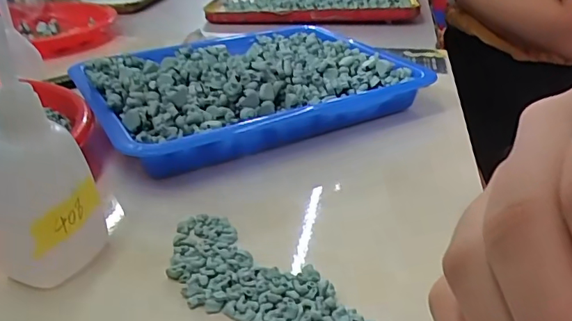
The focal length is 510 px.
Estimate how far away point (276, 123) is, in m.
0.339
